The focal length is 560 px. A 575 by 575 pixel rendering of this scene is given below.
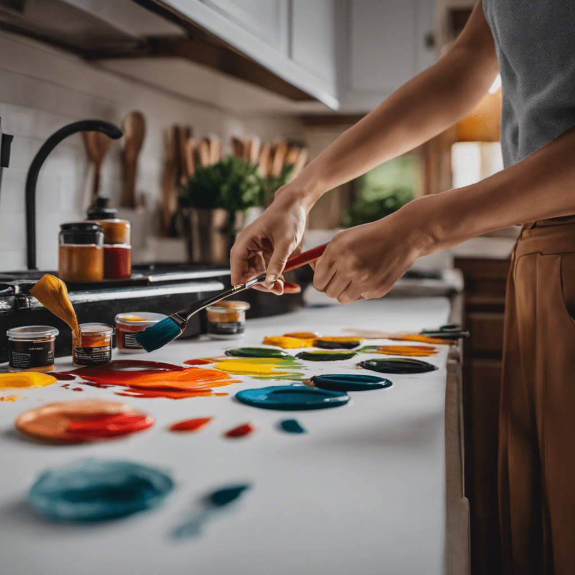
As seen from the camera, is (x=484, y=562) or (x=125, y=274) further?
(x=484, y=562)

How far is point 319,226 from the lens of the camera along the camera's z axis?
8.52 ft

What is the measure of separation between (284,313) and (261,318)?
0.29 feet

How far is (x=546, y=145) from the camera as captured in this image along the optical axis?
620mm

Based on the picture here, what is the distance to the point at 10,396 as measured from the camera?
625 millimetres

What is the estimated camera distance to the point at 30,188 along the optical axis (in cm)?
108

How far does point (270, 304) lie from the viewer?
1355mm

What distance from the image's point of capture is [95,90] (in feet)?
4.78

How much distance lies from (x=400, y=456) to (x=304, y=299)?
1.16 meters

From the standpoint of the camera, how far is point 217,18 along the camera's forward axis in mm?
1187

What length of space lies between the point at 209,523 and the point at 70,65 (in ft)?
4.37

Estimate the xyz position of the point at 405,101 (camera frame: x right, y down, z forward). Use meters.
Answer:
(0.20, -0.31, 0.92)

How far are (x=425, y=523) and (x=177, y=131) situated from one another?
1651 mm

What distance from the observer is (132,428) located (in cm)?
50

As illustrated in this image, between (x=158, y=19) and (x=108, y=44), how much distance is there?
21cm

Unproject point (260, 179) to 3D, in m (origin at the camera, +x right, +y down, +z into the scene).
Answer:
(-0.09, -0.34, 1.74)

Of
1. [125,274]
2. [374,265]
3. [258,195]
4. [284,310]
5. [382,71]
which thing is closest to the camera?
[374,265]

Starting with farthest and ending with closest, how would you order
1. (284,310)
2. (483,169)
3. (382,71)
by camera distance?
(483,169), (382,71), (284,310)

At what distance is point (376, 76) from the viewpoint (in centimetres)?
213

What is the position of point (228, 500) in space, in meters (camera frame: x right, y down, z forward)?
(-0.04, 0.14, 0.37)

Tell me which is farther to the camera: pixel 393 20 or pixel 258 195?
pixel 393 20

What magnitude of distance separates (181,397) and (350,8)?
1978 millimetres

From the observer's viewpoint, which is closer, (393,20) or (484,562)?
(484,562)
